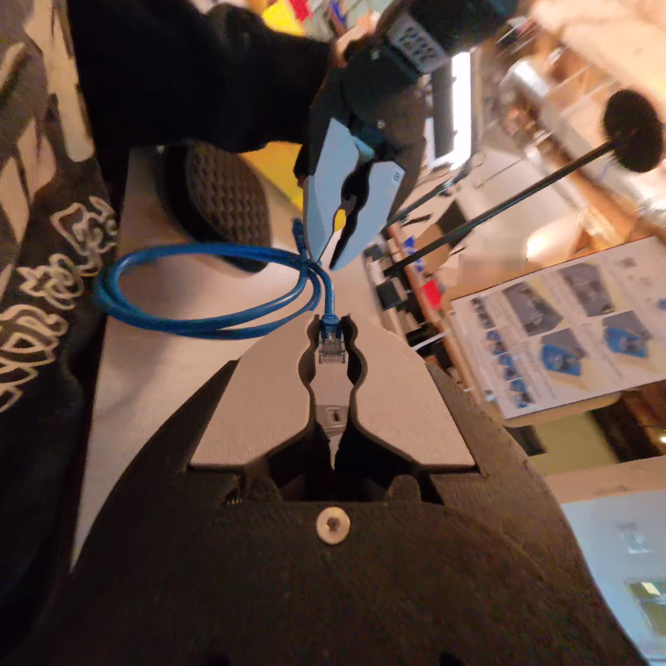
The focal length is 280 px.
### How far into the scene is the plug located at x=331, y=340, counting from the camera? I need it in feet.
Estimated at 0.4ft.

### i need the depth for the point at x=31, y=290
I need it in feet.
It's 0.4ft away.

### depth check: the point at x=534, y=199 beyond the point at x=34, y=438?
yes

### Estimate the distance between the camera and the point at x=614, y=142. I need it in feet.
Somewhere near 4.5ft.

